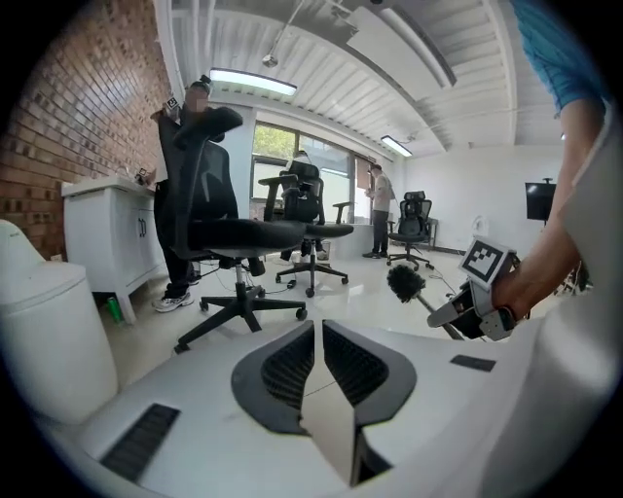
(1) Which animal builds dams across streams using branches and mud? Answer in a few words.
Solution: The beaver
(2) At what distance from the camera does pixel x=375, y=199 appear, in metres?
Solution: Maybe 2.37 metres.
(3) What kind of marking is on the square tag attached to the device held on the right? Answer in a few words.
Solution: A black-and-white blocky pattern
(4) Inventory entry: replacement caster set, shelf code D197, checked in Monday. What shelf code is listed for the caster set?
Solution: The caster set's shelf code is D197.
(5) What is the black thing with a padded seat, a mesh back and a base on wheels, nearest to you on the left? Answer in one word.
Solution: Chair
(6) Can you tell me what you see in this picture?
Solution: A bright room with black office chairs, a brick wall on the left, a few people standing around, and a hand on the right holding a device with a dark bristly tool.
